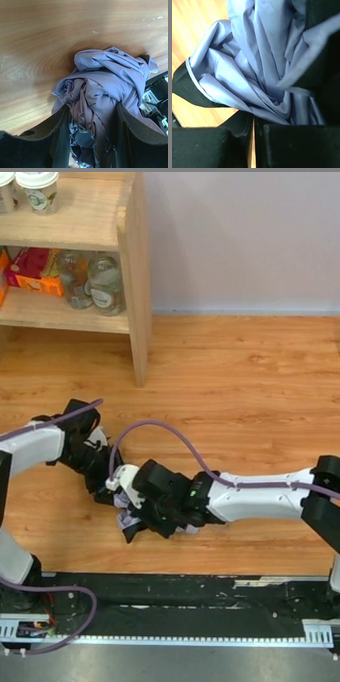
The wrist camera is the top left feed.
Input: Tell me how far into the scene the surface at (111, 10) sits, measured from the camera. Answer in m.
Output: 0.098 meters
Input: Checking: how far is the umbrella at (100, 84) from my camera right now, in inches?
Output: 4.6 inches
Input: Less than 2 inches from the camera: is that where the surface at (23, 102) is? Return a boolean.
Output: false
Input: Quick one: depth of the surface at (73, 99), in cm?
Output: 12.4 centimeters
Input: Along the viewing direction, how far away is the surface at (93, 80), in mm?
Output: 118 millimeters
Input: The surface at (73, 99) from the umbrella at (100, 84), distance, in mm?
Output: 26 millimeters
